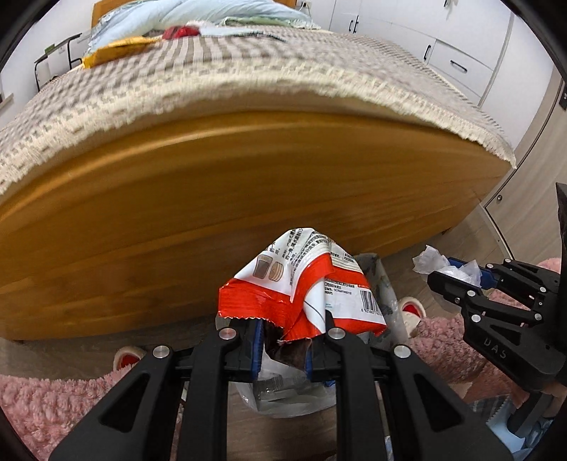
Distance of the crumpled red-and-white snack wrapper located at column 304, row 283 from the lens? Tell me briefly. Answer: Roughly 92 mm.
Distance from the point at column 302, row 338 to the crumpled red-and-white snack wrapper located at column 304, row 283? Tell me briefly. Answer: I'd say 24 mm.
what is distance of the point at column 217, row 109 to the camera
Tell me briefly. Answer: Roughly 104 mm from the viewpoint.
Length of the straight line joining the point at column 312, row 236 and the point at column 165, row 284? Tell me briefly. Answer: 194 mm or so.
